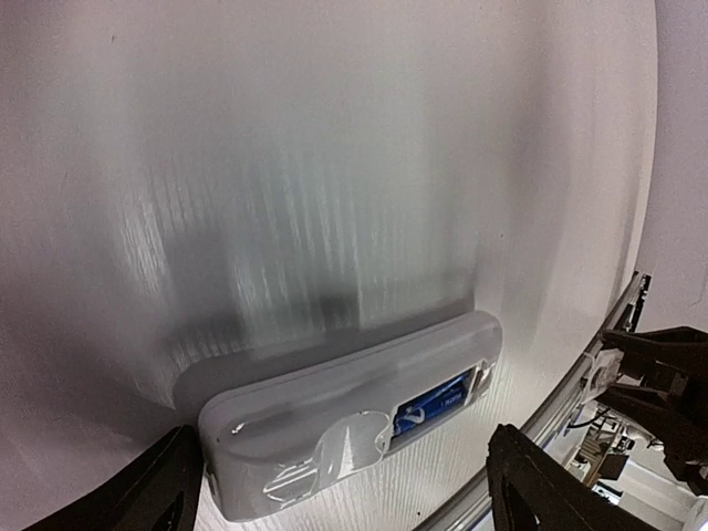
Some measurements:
Measure how much further back the surface at (573, 90) is relative to the surface at (163, 378).
3.9 inches.

which one closer to camera, the surface at (266, 166) or the surface at (424, 101)?
The surface at (266, 166).

Let me know the depth of the surface at (248, 363).
4.0 inches.

What is the distance between the camera and the surface at (204, 428)?
3.5 inches.

depth from camera for the surface at (266, 188)
3.5 inches.

I'm wondering how far the surface at (266, 166) is from the surface at (248, 363).
2.1 inches.

